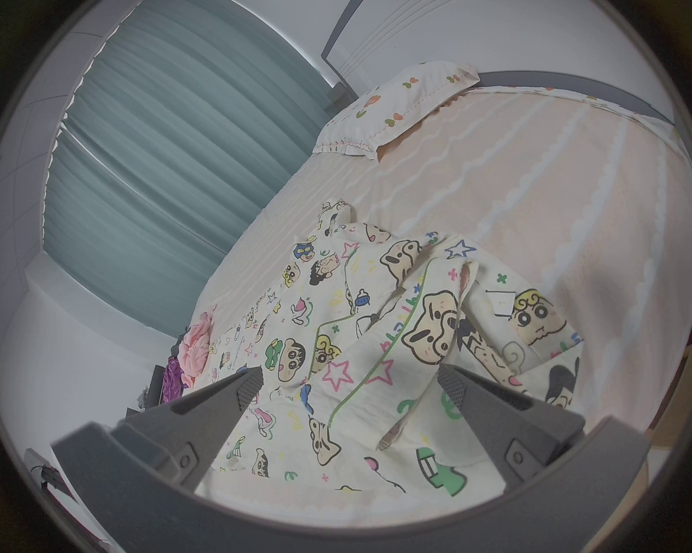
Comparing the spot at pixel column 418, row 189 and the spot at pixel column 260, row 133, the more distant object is the spot at pixel column 260, row 133.
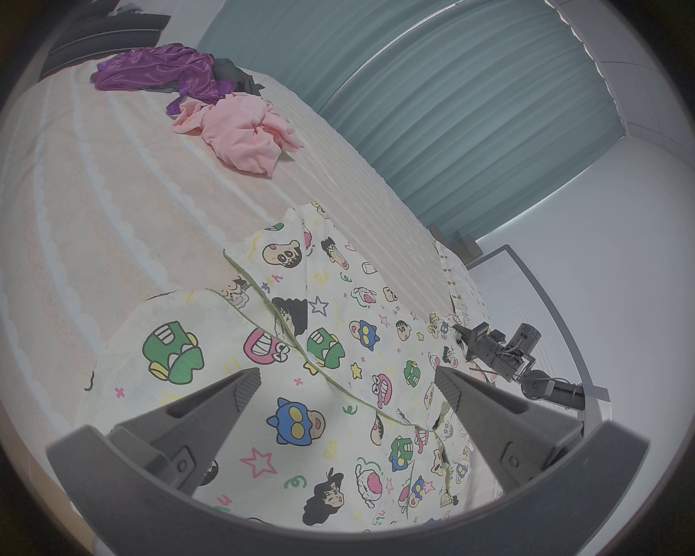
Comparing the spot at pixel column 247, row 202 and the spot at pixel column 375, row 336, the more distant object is the spot at pixel column 375, row 336.
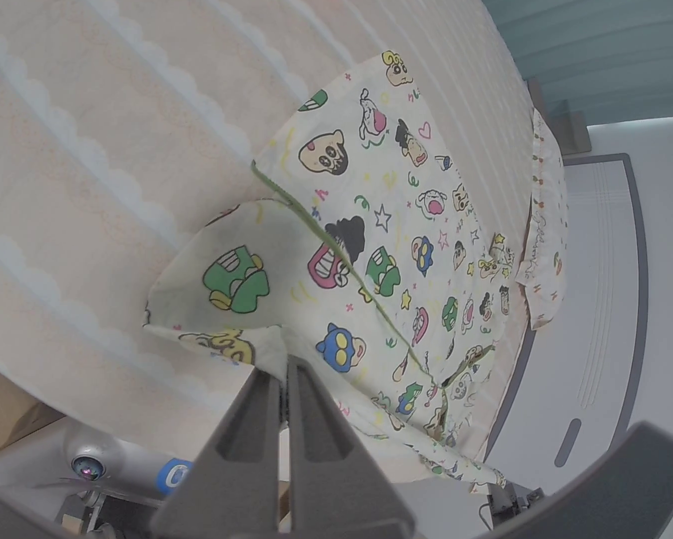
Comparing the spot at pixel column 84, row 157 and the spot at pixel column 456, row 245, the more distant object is the spot at pixel column 456, row 245.
